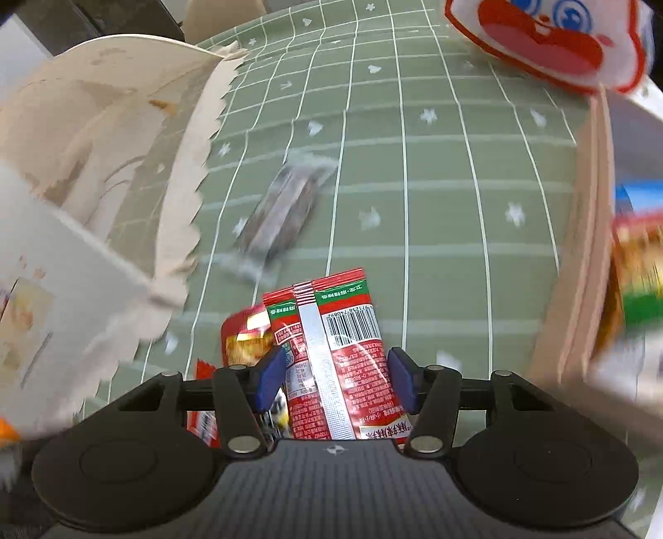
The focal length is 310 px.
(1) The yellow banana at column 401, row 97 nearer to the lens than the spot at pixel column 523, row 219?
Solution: no yellow banana in view
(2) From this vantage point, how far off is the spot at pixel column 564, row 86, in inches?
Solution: 7.5
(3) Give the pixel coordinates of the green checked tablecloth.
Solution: column 435, row 186
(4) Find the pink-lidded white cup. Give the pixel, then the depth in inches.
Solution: not visible
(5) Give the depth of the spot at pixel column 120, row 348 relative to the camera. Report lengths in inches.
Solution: 8.8
